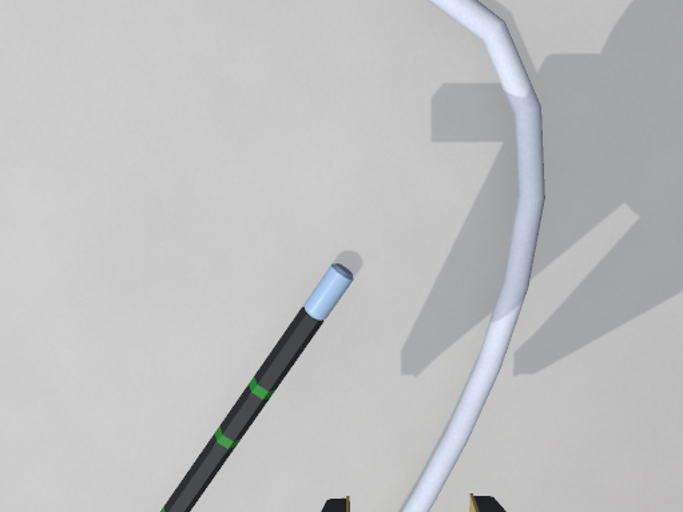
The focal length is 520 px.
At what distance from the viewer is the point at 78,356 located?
5.80 inches

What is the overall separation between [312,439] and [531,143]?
0.325ft

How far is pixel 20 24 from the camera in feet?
0.425

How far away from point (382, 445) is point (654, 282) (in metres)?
0.086

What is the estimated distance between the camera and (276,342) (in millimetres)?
144

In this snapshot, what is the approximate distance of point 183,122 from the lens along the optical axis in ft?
0.436

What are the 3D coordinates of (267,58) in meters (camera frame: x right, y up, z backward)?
(-0.018, 0.049, -0.128)

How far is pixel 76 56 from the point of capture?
13.1cm

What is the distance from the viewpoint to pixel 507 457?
0.486 feet

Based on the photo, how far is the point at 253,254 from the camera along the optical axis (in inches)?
5.48

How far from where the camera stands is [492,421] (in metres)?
0.146

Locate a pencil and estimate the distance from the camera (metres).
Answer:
[246,409], 0.141 metres

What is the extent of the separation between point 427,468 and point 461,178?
8.0 centimetres

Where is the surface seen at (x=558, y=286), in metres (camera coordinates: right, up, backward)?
(0.058, -0.008, -0.137)

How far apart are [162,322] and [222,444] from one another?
3.7 cm
